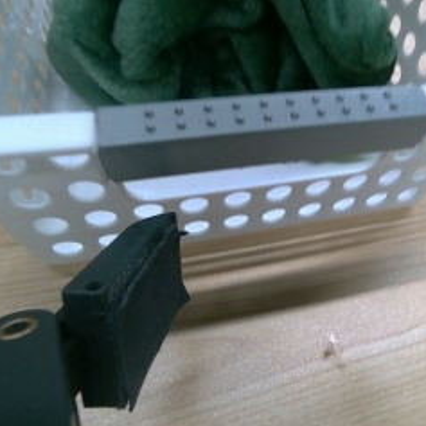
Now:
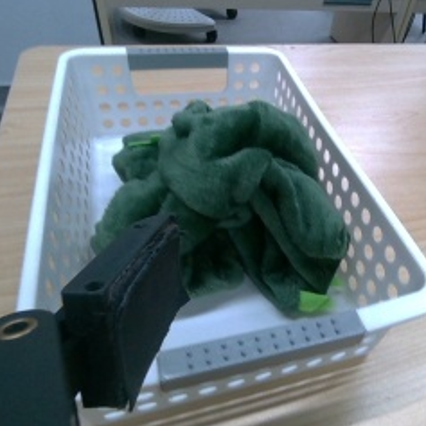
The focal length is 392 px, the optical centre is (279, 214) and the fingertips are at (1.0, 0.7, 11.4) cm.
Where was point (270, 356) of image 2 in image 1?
[286, 130]
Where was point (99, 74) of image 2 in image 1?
out of view
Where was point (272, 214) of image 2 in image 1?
out of view
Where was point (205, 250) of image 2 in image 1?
[199, 63]
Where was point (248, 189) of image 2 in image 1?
out of view
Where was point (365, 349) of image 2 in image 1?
[413, 193]
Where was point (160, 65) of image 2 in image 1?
out of view
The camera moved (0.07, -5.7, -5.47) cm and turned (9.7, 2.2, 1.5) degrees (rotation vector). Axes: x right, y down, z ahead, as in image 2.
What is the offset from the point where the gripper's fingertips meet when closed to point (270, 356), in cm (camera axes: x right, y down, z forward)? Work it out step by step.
Match in image 1: (286, 130)
Lens distortion: small
Corrected for the turn = (286, 130) rotated by (-9.7, -2.2, -1.5) degrees = (270, 198)
Disparity in y = 198 - 356 = -158 px
Pixels from centre = 198 - 214 = -16 px
Depth = (focal length · move down - pixels from centre · move ahead) / disparity = (392 · (-5.7) - (-16) · (-5.47)) / (-158) = (-2234.4 - 87.52) / (-158) = -2321.92 / (-158) = 14.7 cm
Right of the camera = (x - centre x) · depth / focal length = (270 - 279) · 14.7 / 392 = -0.3 cm
Down from the camera = (y - centre y) · depth / focal length = (356 - 214) · 14.7 / 392 = 5.3 cm
From the fingertips = (right, down, depth) - fingertips = (-0.3, 5.3, 14.7) - (1.0, 0.7, 11.4) = (-1.3, 4.6, 3.3) cm
Between the fingers? no
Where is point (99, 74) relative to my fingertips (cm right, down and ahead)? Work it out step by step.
Match in image 1: out of view, so can't triangulate
Estimated depth ≈ 30.1 cm
Right of the camera = (x - centre x) · depth / focal length = (99 - 279) · 30.1 / 392 = -13.8 cm
Down from the camera = (y - centre y) · depth / focal length = (74 - 214) · 30.1 / 392 = -10.8 cm
From the fingertips = (right, down, depth) - fingertips = (-13.8, -10.8, 30.1) - (1.0, 0.7, 11.4) = (-14.8, -11.5, 18.7) cm
Between the fingers? no
